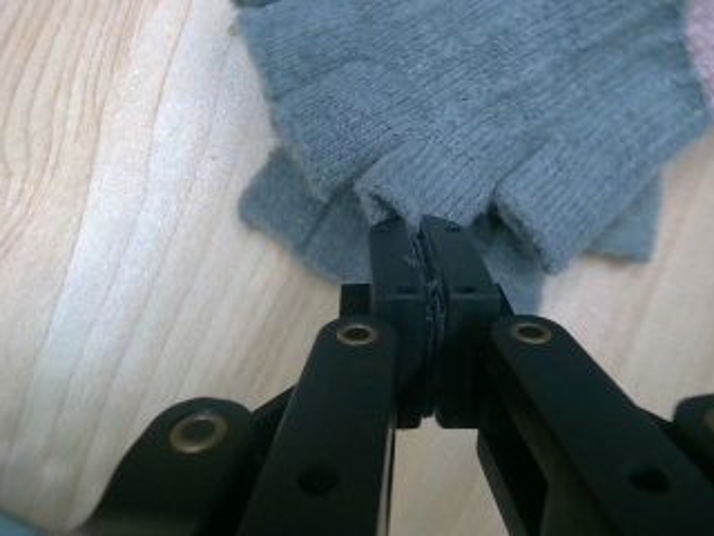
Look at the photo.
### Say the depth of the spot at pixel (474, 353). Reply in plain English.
Depth: 8.5 centimetres.

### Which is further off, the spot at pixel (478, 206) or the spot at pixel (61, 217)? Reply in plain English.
The spot at pixel (61, 217), it's more distant.

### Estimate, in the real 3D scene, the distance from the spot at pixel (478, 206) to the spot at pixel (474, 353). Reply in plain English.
~5.2 centimetres

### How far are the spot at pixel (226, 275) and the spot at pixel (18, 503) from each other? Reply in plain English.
About 8.4 centimetres apart.

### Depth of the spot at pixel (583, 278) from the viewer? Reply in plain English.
Somewhere near 14.3 centimetres.

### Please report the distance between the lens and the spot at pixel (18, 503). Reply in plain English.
Somewhere near 13.7 centimetres.

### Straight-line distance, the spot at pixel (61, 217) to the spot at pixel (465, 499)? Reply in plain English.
approx 14.3 centimetres

